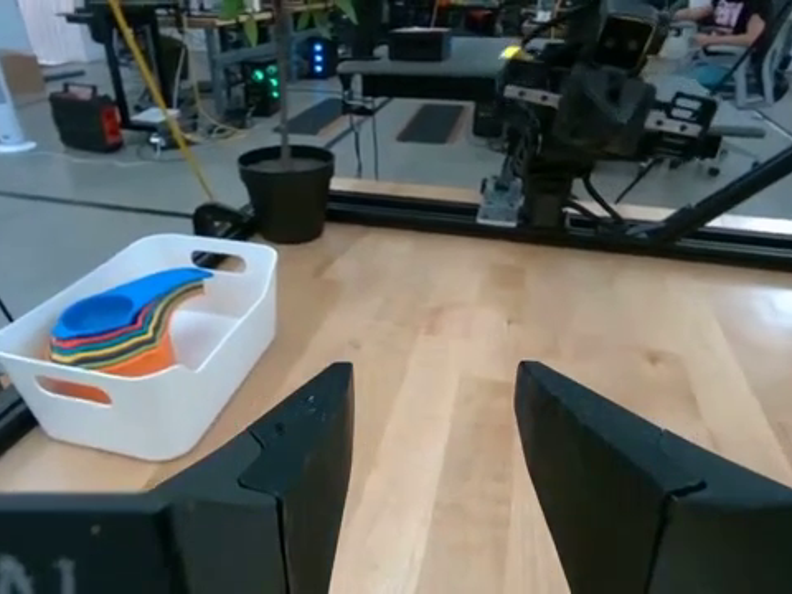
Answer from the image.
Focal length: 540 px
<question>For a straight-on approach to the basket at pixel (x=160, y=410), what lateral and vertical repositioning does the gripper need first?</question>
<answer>Left: 15.6 cm / down: 12.8 cm</answer>
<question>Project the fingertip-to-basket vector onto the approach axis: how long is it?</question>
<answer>20.4 cm</answer>
